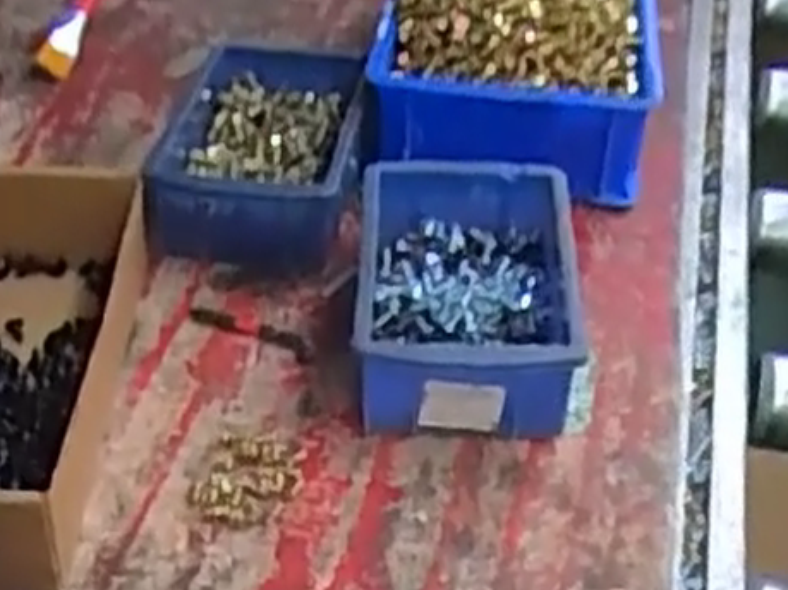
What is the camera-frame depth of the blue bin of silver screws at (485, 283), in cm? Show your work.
Opposite edges: (469, 162), (469, 432)
Real size across the line of sight ≈ 12.3 cm
Size in pixels = 432 - 162 = 270 px
Focal length ≈ 1340 px
Depth = focal length · real size / size in pixels = 1340 · 12.3 / 270 = 61.0 cm
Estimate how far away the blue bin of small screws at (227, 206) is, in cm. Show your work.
Opposite edges: (251, 44), (251, 269)
Real size across the line of sight ≈ 12.0 cm
Size in pixels = 269 - 44 = 225 px
Depth = focal length · real size / size in pixels = 1340 · 12.0 / 225 = 71.5 cm
